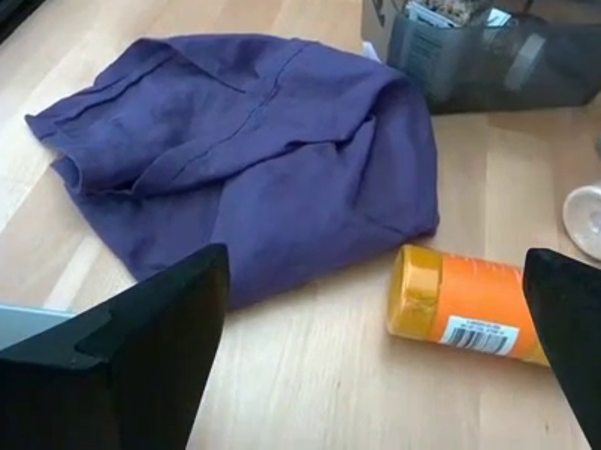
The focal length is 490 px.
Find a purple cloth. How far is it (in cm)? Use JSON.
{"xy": [242, 141], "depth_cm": 31.5}
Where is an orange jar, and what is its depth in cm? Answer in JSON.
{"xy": [458, 307], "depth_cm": 23.1}
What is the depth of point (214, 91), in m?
0.346
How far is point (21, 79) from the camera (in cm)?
35.4
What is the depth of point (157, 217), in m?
0.291
